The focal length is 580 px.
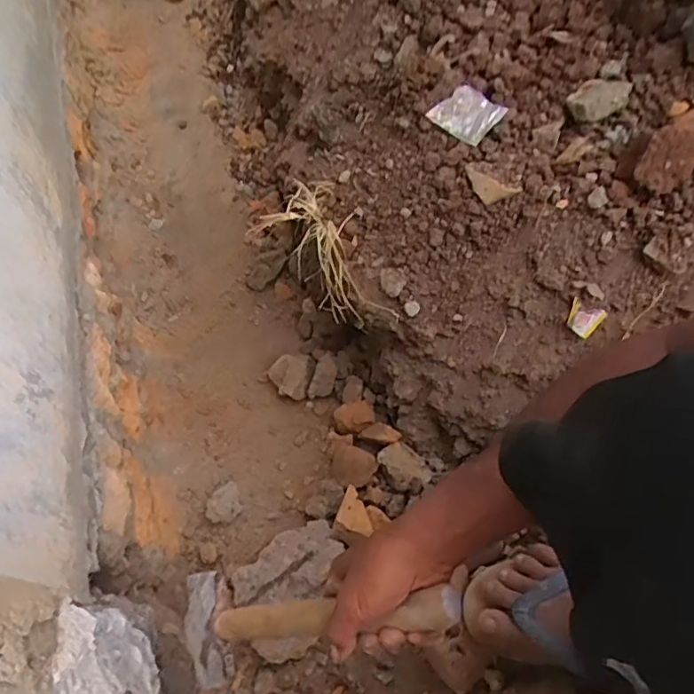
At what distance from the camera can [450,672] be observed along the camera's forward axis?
62.5 centimetres

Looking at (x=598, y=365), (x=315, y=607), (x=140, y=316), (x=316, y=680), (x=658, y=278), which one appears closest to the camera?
(x=598, y=365)

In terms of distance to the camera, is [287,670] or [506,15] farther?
[506,15]

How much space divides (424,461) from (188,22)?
49.29 inches

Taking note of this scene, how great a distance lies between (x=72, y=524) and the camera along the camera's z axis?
1.674 ft

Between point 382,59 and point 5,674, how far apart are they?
81.9 cm

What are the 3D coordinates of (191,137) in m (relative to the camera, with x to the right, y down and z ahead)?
(-0.316, -0.426, 1.187)

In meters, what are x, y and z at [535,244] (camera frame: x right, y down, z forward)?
(0.201, -0.109, 0.624)

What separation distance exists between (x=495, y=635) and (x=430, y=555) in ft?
0.694

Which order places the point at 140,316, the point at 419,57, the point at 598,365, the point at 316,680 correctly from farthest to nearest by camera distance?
the point at 140,316 > the point at 419,57 > the point at 316,680 > the point at 598,365

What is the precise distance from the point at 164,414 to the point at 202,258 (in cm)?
30.2

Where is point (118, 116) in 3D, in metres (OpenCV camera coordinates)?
(-0.468, -0.472, 1.197)

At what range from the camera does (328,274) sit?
2.398 feet

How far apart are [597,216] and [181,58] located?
1.115 metres

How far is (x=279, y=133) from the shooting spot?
1.091 m

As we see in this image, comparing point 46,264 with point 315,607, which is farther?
point 46,264

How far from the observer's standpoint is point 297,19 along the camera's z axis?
101.1 cm

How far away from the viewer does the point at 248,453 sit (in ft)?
2.659

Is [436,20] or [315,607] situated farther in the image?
[436,20]

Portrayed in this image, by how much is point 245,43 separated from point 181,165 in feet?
1.033

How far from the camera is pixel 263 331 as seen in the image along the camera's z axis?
0.915m

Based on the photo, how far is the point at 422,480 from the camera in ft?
2.390

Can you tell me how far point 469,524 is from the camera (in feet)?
1.464
